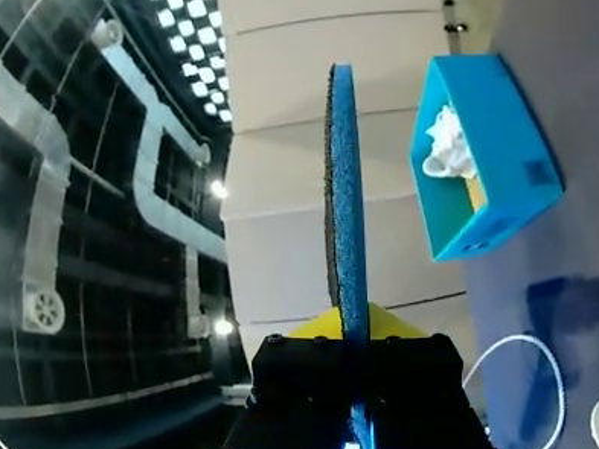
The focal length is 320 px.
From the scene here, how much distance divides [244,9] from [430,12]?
148.3 cm

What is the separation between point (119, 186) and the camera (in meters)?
4.66

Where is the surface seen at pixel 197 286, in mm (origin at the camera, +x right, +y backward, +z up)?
(-1988, -5921, -1219)

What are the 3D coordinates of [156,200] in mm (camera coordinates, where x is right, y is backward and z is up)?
(-2543, -5265, 359)

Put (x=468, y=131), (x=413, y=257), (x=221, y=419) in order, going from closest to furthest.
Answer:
1. (x=468, y=131)
2. (x=413, y=257)
3. (x=221, y=419)

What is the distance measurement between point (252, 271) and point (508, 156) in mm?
1790

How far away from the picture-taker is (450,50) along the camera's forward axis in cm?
207.7

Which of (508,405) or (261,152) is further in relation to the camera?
(261,152)

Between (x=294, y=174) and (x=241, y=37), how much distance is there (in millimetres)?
1198

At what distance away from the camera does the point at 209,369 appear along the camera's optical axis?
5984 millimetres

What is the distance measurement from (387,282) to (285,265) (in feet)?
2.07

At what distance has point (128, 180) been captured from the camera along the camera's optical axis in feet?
15.80

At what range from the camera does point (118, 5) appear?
3.96m

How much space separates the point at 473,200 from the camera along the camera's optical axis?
723 millimetres

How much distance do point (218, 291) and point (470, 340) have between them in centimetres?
520.7

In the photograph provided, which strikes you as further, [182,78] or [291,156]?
[182,78]

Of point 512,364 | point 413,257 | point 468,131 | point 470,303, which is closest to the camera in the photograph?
point 468,131

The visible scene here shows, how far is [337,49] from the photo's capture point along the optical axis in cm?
215.4

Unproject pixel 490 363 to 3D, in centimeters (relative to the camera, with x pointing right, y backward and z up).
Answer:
(50.4, -72.2, -40.8)

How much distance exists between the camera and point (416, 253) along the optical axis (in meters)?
1.86

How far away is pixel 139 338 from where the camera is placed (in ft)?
15.05

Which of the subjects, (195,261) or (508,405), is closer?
(508,405)

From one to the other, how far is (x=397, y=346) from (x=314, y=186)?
1956 mm
